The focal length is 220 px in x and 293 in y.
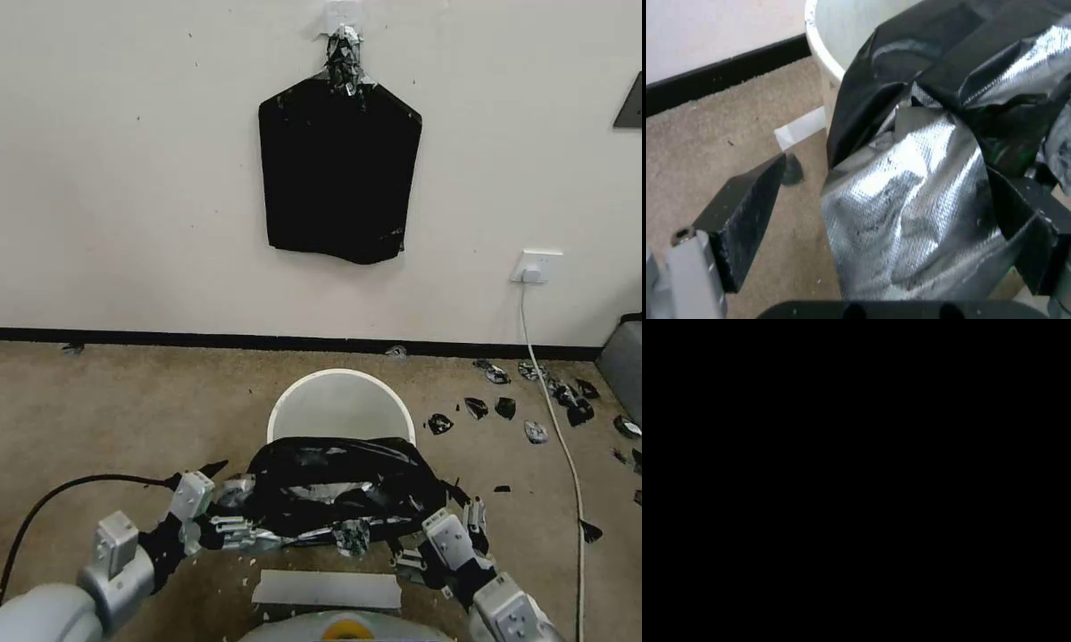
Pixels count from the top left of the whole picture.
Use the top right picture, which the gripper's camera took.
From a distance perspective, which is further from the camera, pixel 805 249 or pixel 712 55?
pixel 712 55

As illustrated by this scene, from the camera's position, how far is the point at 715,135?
0.470 m

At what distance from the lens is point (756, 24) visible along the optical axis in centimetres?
50.0

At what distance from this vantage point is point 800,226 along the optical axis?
39.4cm

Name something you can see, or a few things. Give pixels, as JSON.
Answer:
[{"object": "bag", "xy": [911, 200]}]

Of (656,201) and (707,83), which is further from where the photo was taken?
(707,83)

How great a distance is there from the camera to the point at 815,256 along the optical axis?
0.369 meters

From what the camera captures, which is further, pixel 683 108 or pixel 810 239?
pixel 683 108

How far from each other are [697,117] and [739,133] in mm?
107

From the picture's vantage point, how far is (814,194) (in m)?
0.428

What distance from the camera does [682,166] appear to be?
427 millimetres

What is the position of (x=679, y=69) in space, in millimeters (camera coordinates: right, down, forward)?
(-389, -147, 464)

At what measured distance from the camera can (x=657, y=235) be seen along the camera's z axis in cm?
35.8

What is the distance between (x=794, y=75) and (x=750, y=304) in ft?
1.395

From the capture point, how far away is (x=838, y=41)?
0.268m

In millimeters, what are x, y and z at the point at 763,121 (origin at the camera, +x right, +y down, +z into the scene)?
(-220, -67, 502)

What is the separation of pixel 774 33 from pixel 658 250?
0.413 metres

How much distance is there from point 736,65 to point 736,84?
0.129ft
